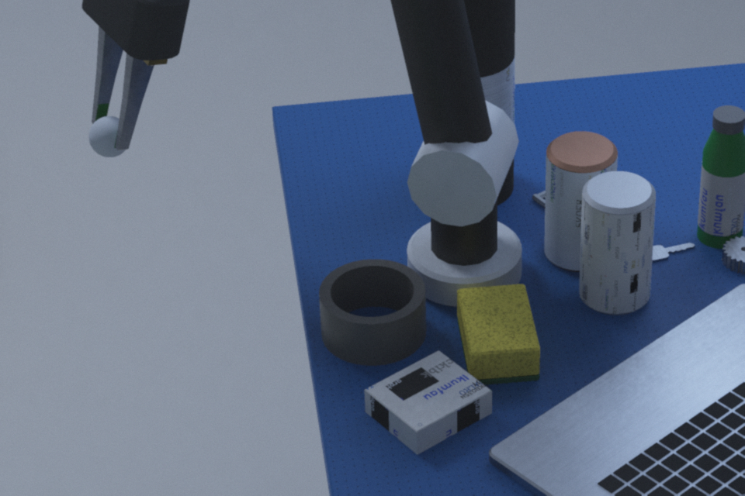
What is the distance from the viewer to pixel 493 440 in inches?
72.86

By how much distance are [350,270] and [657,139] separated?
0.419 m

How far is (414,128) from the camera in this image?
2.246 m

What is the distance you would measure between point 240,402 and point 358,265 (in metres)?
1.262

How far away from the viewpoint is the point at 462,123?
6.253 ft

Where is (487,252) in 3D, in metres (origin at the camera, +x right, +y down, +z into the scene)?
(0.107, 0.004, 1.995)

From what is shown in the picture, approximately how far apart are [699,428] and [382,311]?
1.083 feet

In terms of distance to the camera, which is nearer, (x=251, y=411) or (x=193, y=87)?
(x=251, y=411)

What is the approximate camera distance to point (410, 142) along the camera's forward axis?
222.5 centimetres

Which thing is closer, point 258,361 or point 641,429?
point 641,429

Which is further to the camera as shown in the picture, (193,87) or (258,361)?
(193,87)

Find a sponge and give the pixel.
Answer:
[498,334]

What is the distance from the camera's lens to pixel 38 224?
359.2cm

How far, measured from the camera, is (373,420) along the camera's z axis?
1877mm

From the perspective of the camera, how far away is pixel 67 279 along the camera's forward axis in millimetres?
3467

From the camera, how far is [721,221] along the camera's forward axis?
2.041m

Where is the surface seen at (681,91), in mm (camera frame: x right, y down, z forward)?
(329, -167, 2287)

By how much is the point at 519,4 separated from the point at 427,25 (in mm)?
2303
